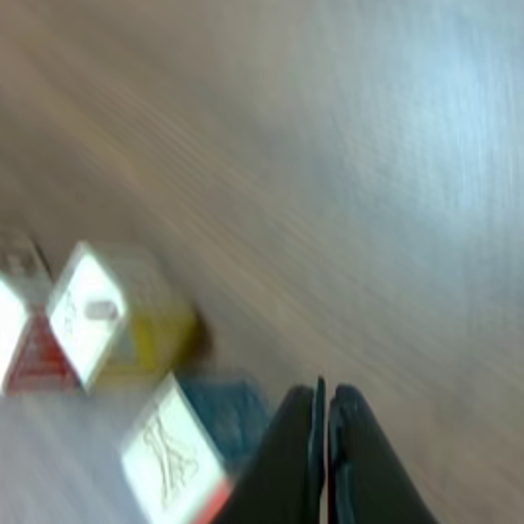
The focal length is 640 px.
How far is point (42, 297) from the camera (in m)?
0.23
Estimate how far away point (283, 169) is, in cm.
20.0
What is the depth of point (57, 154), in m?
0.28
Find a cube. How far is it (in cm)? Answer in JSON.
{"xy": [124, 320], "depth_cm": 18.9}
